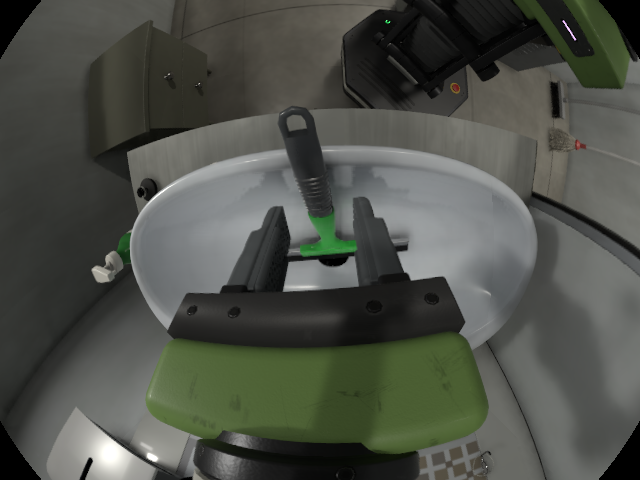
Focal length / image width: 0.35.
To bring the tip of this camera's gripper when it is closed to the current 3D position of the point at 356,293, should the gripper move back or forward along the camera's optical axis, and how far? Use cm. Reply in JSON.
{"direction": "back", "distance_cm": 8.8}

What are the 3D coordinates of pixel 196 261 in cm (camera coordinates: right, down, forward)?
(-18.1, 3.2, 29.0)

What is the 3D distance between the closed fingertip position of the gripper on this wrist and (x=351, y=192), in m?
0.109

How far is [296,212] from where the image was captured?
0.287m

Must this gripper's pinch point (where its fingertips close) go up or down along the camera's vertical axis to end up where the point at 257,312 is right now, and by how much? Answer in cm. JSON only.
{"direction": "down", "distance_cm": 3.7}

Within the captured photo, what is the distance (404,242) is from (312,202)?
0.167 metres

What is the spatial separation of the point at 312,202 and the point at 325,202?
0.011 meters

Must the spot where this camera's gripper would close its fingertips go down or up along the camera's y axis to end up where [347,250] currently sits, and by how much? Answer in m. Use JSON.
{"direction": "down", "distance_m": 0.029}

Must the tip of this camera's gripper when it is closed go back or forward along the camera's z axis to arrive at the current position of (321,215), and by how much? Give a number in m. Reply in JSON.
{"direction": "forward", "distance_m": 0.049}

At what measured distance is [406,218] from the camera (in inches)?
11.03

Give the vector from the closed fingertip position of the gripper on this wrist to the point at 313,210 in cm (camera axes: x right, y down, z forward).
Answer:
(-0.6, -1.1, 3.7)

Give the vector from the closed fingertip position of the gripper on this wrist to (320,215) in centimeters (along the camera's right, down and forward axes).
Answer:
(0.0, -0.8, 4.8)

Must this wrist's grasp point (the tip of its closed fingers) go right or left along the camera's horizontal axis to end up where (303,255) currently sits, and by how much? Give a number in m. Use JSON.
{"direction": "left", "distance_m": 0.023}

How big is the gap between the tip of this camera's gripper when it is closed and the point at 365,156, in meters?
0.057

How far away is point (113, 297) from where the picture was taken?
581mm

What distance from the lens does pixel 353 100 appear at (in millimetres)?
821

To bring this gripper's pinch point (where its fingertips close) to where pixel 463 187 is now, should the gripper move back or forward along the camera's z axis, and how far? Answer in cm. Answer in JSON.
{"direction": "forward", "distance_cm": 2.7}

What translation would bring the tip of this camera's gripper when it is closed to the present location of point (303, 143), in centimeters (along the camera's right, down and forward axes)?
(-1.0, -4.1, -3.4)

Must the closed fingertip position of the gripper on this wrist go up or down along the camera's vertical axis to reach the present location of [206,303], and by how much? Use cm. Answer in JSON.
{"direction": "down", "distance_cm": 3.7}

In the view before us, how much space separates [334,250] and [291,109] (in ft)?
0.709
